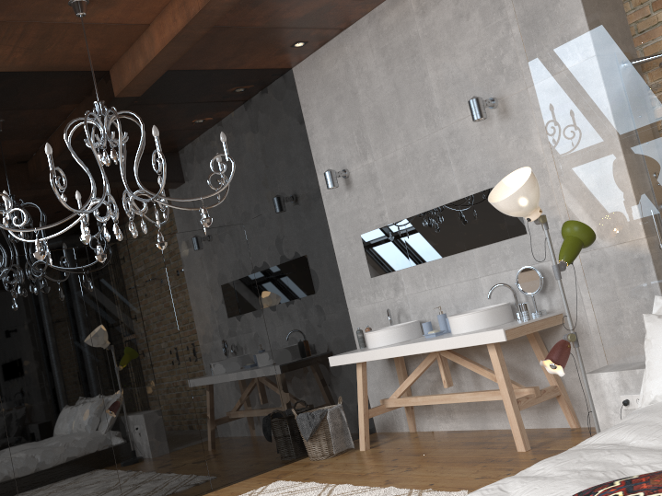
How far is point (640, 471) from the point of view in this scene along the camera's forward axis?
255cm

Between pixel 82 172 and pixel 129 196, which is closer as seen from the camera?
pixel 129 196

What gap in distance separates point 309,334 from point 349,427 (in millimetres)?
869

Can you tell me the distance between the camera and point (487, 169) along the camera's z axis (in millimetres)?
5642

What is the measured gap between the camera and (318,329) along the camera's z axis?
23.3 ft

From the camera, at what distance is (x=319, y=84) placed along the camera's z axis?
716 centimetres

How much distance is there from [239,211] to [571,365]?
9.96ft

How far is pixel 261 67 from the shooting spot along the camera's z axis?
726 centimetres

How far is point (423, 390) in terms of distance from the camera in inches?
260

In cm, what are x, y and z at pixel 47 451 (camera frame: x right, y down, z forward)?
(-193, 138, 576)

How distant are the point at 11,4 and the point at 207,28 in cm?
120

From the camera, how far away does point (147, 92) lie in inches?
262

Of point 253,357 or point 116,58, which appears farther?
point 253,357

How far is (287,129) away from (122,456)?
3073 millimetres

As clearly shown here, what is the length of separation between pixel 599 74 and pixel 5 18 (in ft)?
12.0

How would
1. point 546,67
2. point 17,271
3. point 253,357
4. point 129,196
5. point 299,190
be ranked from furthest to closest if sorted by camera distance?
point 299,190 > point 253,357 > point 17,271 > point 129,196 > point 546,67

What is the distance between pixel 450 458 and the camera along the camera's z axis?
17.6ft

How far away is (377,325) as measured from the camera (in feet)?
22.9

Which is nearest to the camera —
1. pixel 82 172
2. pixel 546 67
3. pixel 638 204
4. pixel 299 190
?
pixel 638 204

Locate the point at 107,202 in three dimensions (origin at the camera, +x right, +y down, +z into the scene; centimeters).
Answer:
(-135, -28, 504)

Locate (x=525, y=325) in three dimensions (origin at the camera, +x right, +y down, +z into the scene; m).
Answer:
(1.22, 0.48, 5.08)

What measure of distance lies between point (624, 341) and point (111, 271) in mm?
3784

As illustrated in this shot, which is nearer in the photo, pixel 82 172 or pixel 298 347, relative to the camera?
pixel 82 172
